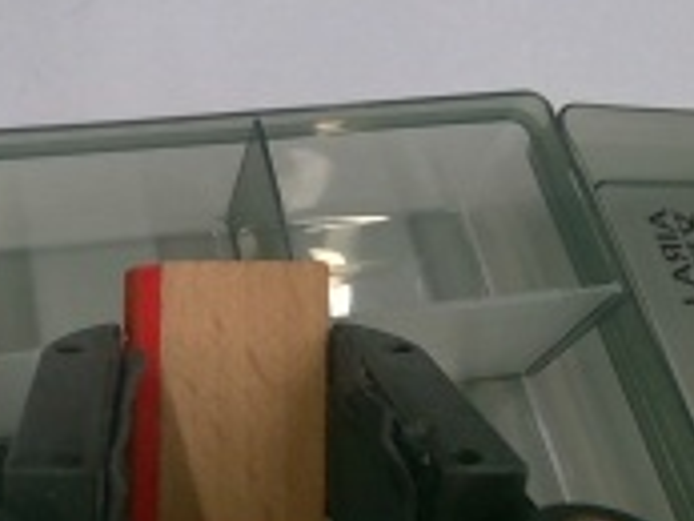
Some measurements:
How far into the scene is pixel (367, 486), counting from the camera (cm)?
I'd say 8.2 cm.

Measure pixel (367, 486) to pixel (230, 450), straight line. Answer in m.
Looks like 0.014 m.

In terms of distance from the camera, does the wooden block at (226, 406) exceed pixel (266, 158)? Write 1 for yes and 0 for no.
0

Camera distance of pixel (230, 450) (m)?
The depth is 0.086 m.

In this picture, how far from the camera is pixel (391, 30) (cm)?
Roughly 26.6 cm from the viewpoint.

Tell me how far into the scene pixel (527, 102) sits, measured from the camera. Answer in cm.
I'd say 20.5 cm.

